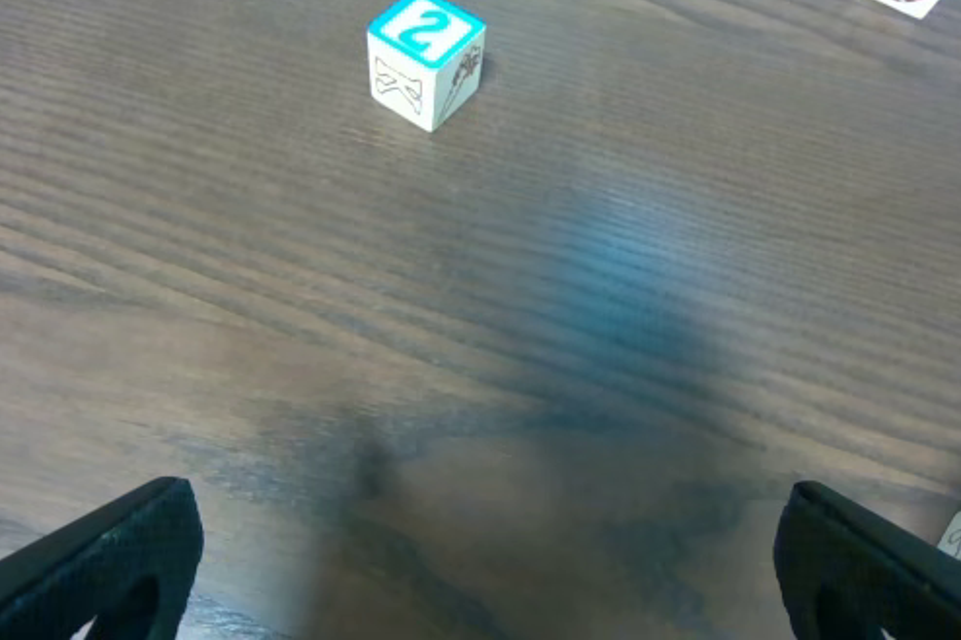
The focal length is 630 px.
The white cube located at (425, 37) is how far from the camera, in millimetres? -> 206 millimetres
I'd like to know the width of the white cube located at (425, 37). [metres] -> 0.043 metres
